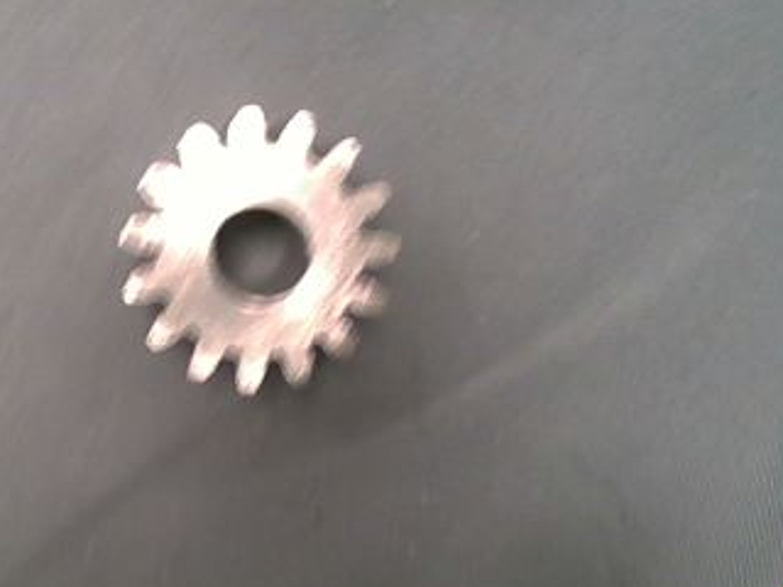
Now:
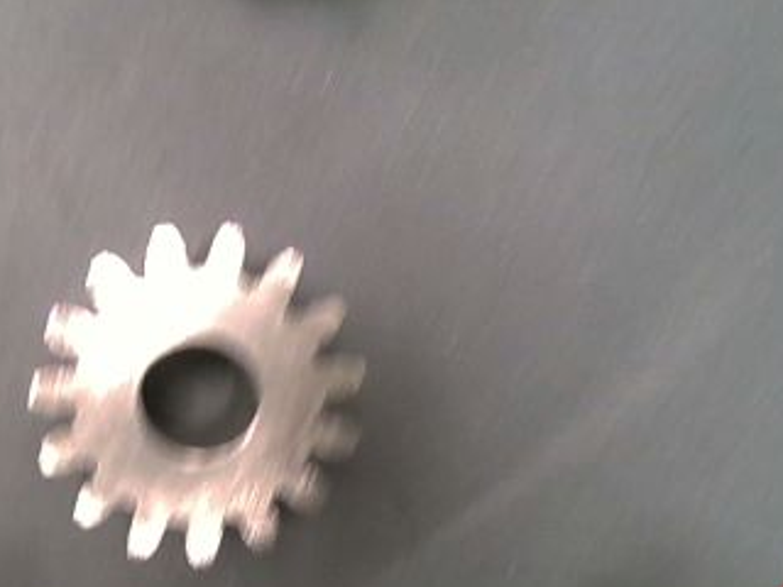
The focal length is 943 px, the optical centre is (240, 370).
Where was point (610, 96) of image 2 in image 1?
[639, 35]
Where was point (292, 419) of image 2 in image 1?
[335, 279]
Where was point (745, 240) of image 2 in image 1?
[739, 176]
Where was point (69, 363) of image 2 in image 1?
[157, 211]
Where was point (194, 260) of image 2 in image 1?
[269, 137]
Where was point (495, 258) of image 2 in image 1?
[520, 167]
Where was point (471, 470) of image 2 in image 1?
[476, 349]
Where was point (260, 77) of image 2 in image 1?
out of view
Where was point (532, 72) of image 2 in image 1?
[574, 6]
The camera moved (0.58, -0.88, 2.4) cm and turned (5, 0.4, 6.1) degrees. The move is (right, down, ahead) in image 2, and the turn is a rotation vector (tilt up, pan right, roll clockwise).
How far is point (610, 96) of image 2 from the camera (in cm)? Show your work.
In image 1: (639, 35)
Lens distortion: small
With the camera's turn undone = (639, 35) rotated by (-5, -0.4, -6.1) degrees = (588, 87)
Disparity in x = 588 - 610 = -22 px
Pixels from centre = 588 - 240 = 348 px
Depth = (focal length · move right - pixels from centre · move ahead) / disparity = (943 · 0.58 - 348 · 2.4) / (-22) = (546.94 - 835.2) / (-22) = -288.26 / (-22) = 13.1 cm
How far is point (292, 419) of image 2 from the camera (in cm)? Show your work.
In image 1: (335, 279)
Lens distortion: small
With the camera's turn undone = (335, 279) rotated by (-5, -0.4, -6.1) degrees = (322, 352)
Disparity in y = 352 - 419 = -67 px
Pixels from centre = 352 - 370 = -18 px
Depth = (focal length · move down - pixels from centre · move ahead) / disparity = (943 · (-0.88) - (-18) · 2.4) / (-67) = (-829.84 - (-43.2)) / (-67) = -786.64 / (-67) = 11.7 cm
